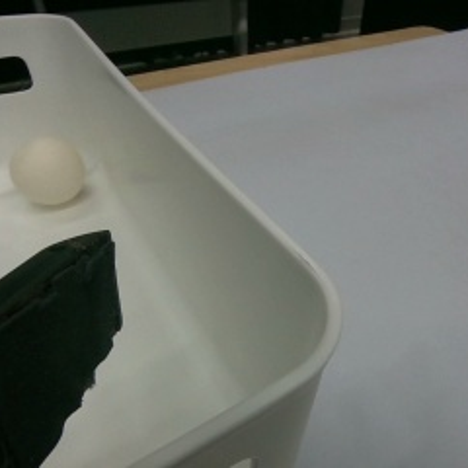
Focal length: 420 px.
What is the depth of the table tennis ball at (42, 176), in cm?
24.3
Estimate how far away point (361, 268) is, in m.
0.24
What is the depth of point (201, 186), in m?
0.14
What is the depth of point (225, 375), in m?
0.18
